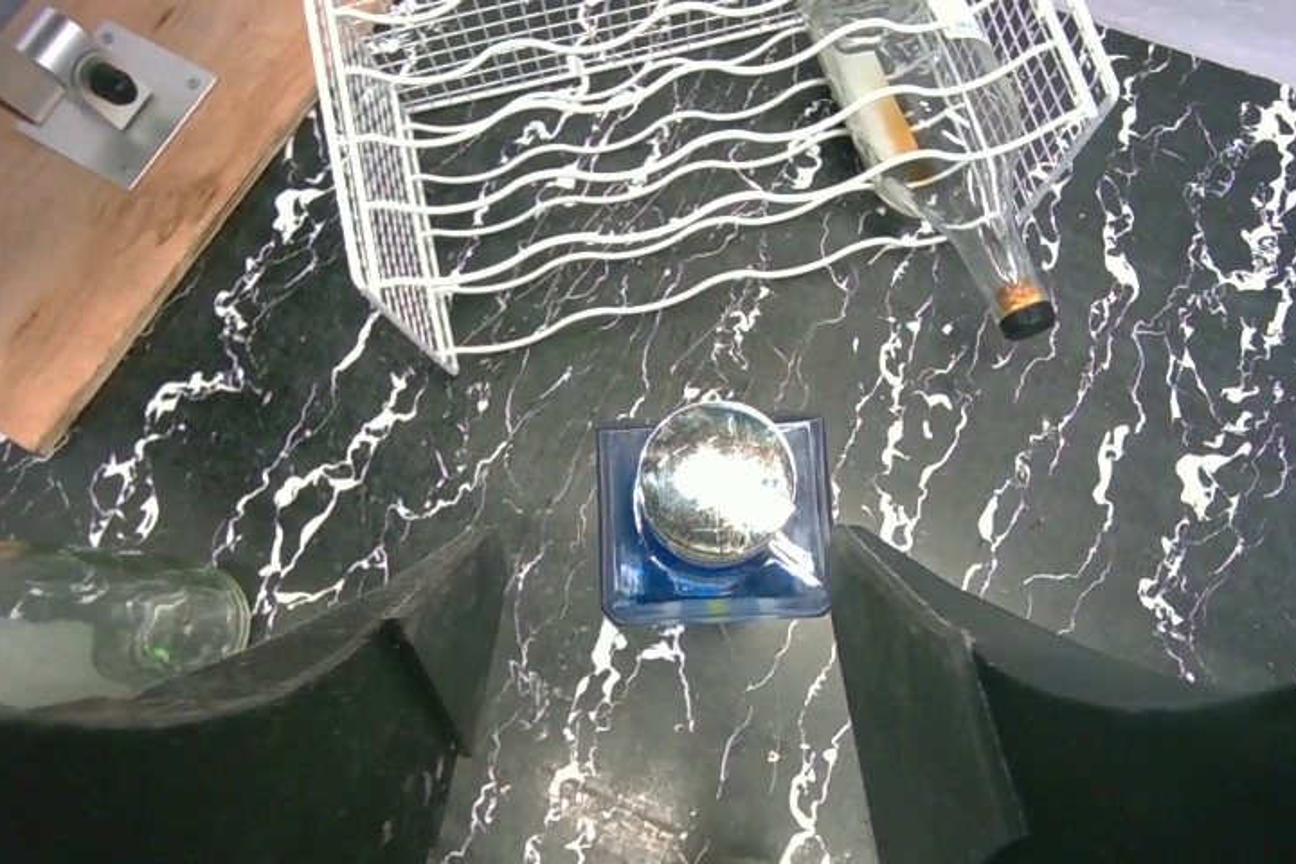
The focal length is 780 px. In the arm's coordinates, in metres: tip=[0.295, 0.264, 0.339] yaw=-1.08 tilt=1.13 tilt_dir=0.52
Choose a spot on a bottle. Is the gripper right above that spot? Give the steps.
Bottle: at (945, 193)
Going straight down, the gripper lands at: (691, 612)
Gap right in the image ~ 0.162 m
Gap up in the image ~ 0.252 m
Image right, in the arm's axes = (cos(yaw), sin(yaw)) = (cos(-1.08), sin(-1.08)) = (0.471, -0.882)
Image up, in the arm's axes = (-sin(yaw), cos(yaw)) = (0.882, 0.471)
Move = gap right * image right + gap up * image up = 0.162 * (0.471, -0.882) + 0.252 * (0.882, 0.471) = (0.299, -0.024) m
New position = tip + move = (0.295, 0.264) + (0.299, -0.024) = (0.594, 0.240) m
Distance to move = sqrt(0.299**2 + (-0.024)**2) = 0.300 m
Lined up (within 0.02 m)? 0.300 >= 0.02, so no
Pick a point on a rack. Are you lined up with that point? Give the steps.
Rack: at (612, 135)
Going straight down, the gripper lands at: (691, 612)
Gap right in the image ~ -0.050 m
Gap up in the image ~ 0.316 m
Image right, in the arm's axes = (cos(yaw), sin(yaw)) = (cos(-1.08), sin(-1.08)) = (0.471, -0.882)
Image up, in the arm's axes = (-sin(yaw), cos(yaw)) = (0.882, 0.471)
Move = gap right * image right + gap up * image up = -0.050 * (0.471, -0.882) + 0.316 * (0.882, 0.471) = (0.255, 0.193) m
New position = tip + move = (0.295, 0.264) + (0.255, 0.193) = (0.550, 0.457) m
Distance to move = sqrt(0.255**2 + 0.193**2) = 0.320 m
Lined up (within 0.02 m)? 0.320 >= 0.02, so no
